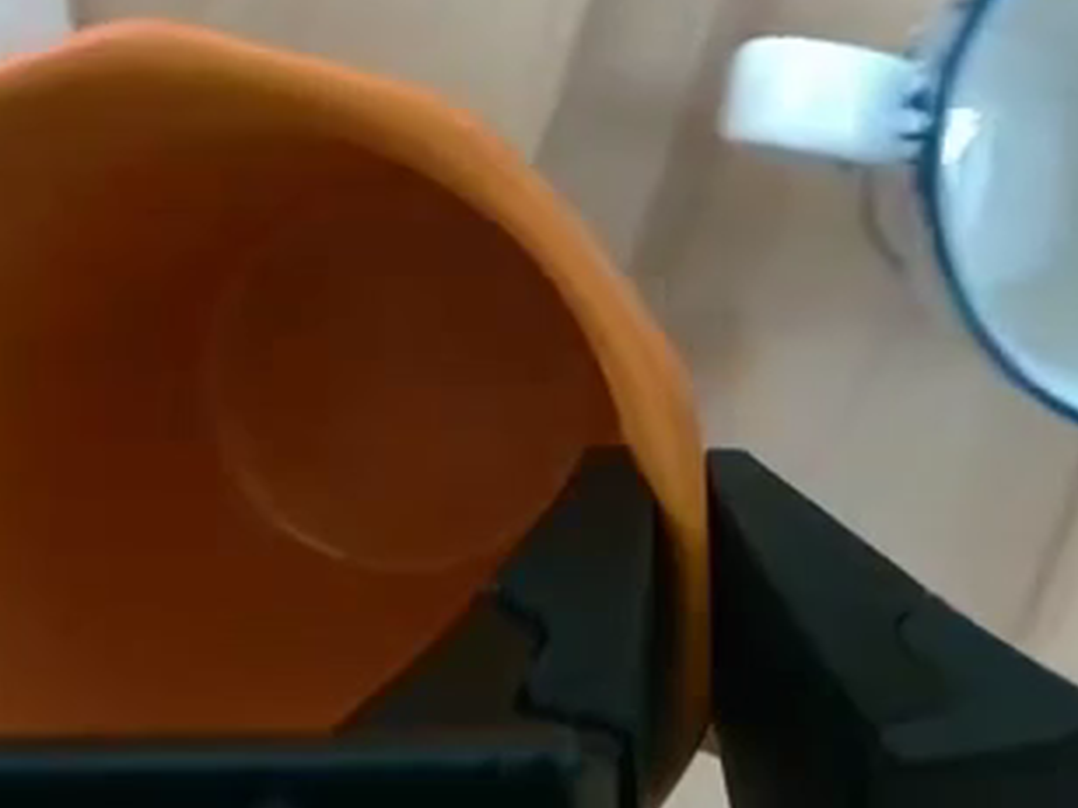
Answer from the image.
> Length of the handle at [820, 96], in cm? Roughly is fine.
about 3 centimeters
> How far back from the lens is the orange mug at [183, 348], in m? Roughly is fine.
about 0.16 meters
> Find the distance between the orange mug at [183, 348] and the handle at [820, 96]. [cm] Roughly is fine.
about 10 centimeters
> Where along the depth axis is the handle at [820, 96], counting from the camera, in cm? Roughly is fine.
about 17 centimeters
